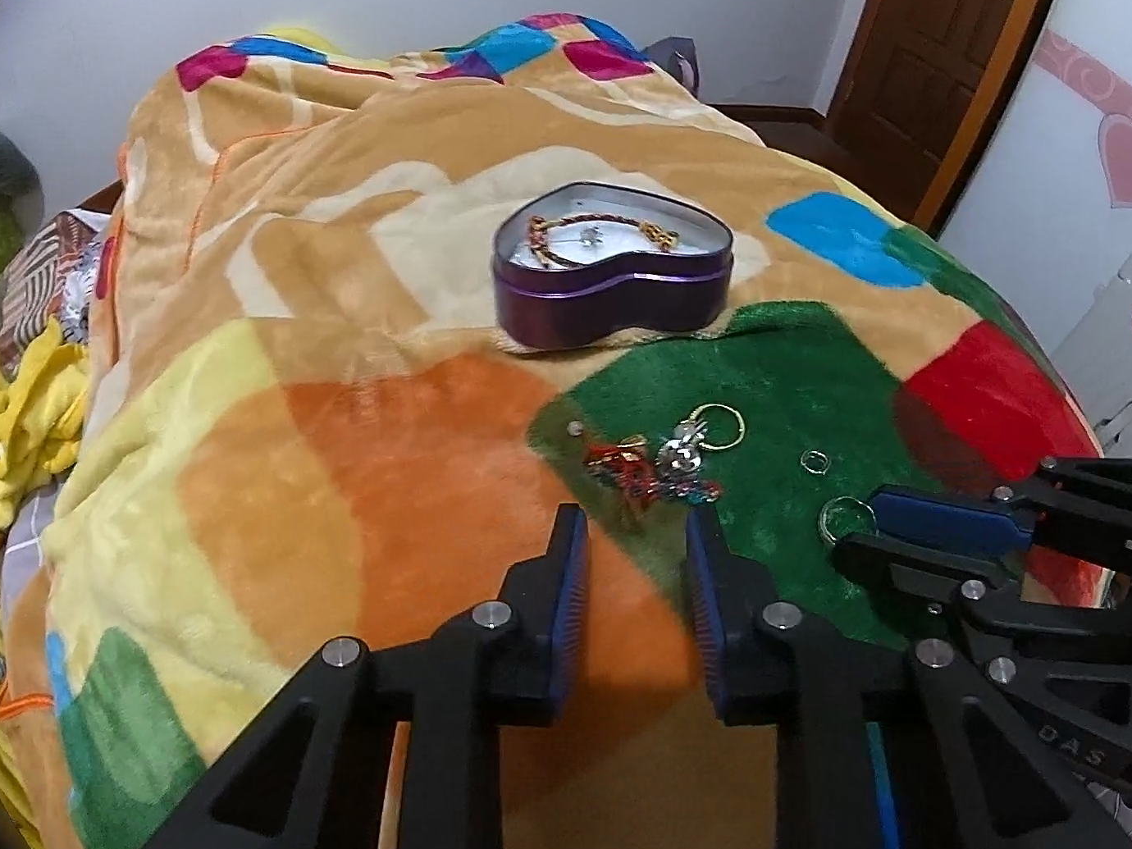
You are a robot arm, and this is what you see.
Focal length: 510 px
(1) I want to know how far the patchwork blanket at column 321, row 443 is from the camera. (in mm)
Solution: approximately 125mm
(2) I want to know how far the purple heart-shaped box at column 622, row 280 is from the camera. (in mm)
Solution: approximately 183mm
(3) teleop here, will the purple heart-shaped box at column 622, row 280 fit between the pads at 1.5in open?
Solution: no
